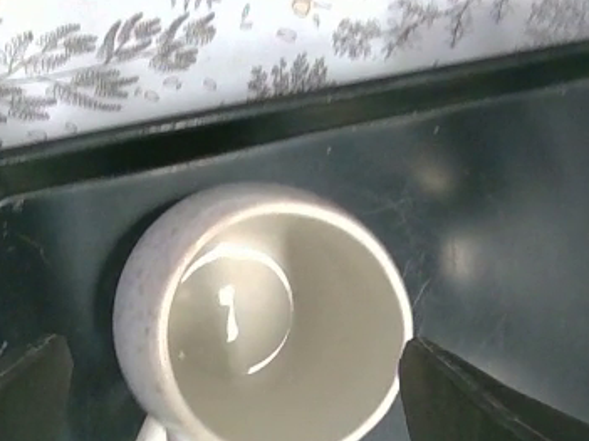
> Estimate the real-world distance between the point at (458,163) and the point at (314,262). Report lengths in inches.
Somewhere around 3.9 in.
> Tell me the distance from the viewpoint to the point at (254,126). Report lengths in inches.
Around 10.3 in.
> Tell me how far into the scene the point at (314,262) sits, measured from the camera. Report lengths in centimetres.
Roughly 23.9 cm.
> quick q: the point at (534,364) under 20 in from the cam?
yes
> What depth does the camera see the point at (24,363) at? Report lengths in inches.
The point at (24,363) sits about 4.7 in away.
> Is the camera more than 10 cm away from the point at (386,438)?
yes
